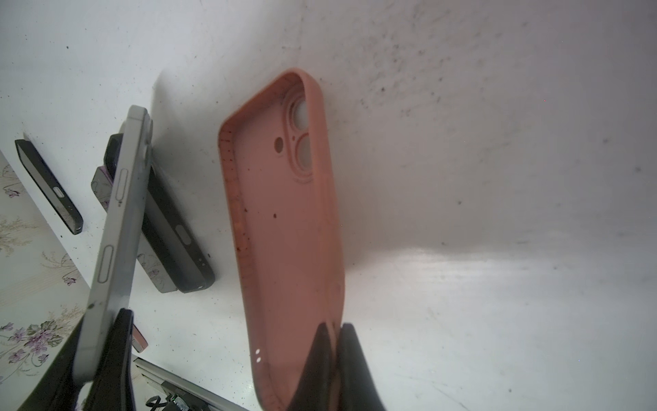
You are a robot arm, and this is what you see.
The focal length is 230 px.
the point at (90, 212) distance from lens ... 34.5 cm
the pink phone case near (284, 232) distance from lens ... 12.3 cm
the point at (160, 178) distance from lens ... 20.4 cm
the point at (178, 389) distance from lens ... 46.2 cm
